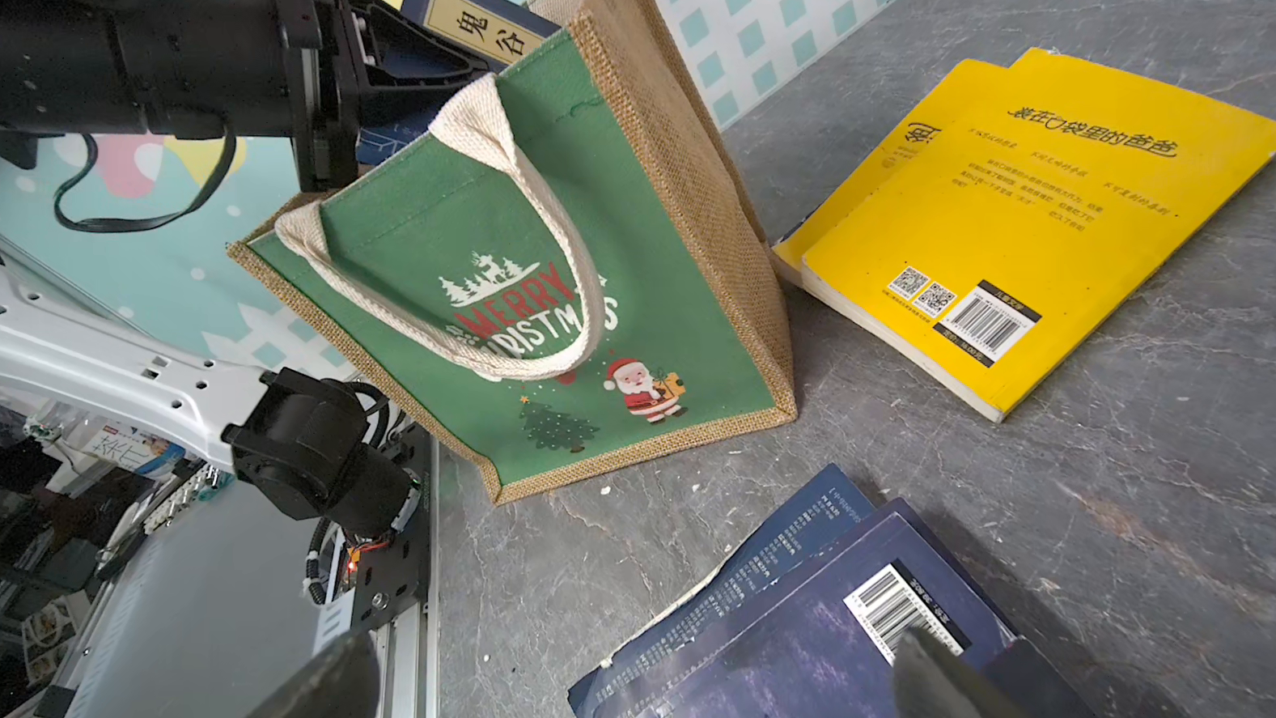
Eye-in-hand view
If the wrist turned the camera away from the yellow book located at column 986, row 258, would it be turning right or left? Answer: left
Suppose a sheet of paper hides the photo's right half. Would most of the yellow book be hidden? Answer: yes
